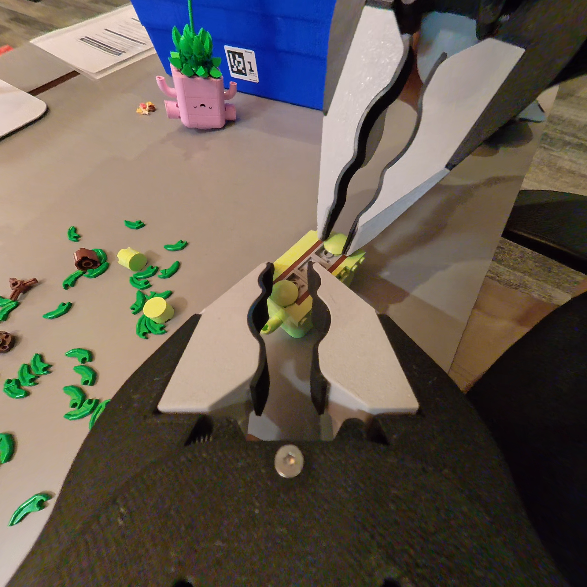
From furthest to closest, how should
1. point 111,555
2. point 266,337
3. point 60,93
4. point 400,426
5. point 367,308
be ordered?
point 60,93 → point 266,337 → point 367,308 → point 400,426 → point 111,555

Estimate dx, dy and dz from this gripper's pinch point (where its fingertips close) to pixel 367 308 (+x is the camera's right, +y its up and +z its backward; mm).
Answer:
(30, -21, 53)

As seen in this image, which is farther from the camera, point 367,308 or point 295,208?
point 295,208

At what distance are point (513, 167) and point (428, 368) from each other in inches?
11.38

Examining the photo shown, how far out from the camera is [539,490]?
0.105m

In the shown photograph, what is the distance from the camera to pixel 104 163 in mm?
268

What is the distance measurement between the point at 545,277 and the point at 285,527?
1.344 metres

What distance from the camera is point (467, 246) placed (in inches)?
8.07

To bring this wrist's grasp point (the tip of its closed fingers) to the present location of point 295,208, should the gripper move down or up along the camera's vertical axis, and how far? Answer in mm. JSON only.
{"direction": "up", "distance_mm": 66}

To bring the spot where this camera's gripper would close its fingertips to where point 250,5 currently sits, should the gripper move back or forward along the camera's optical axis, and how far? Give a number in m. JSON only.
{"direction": "forward", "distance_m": 0.087}

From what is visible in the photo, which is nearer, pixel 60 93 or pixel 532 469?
pixel 532 469

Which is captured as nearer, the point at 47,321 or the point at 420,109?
the point at 420,109

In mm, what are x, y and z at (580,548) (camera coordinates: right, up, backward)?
(102, -91, -88)

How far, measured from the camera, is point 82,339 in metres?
0.178

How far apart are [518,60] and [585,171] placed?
1.778 metres

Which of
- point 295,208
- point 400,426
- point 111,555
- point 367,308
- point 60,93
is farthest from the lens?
point 60,93

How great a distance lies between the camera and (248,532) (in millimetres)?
41

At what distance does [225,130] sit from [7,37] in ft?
11.656

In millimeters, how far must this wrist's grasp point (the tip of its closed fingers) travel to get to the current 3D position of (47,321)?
191

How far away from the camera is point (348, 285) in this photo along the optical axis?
18.0 cm

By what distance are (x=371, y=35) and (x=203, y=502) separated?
0.169m

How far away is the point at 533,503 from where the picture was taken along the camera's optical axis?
10.4cm

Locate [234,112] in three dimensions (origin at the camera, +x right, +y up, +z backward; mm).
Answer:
(-68, 210, -286)

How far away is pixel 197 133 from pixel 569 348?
0.380m

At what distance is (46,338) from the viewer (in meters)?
0.179

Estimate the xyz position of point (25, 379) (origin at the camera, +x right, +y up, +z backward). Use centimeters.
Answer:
(-17.7, -5.7, -16.3)

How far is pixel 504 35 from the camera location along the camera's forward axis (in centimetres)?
8.8
